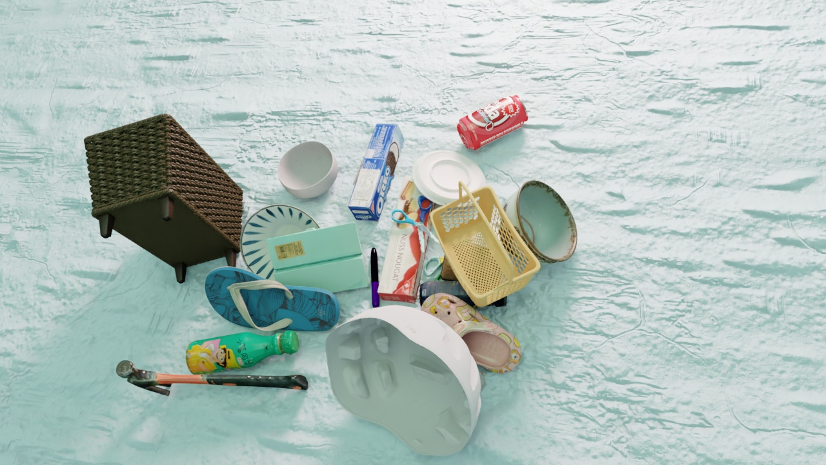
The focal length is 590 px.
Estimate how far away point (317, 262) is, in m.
1.157
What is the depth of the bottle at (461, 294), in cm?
110.1
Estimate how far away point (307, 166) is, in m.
1.289
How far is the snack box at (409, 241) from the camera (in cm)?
119.6
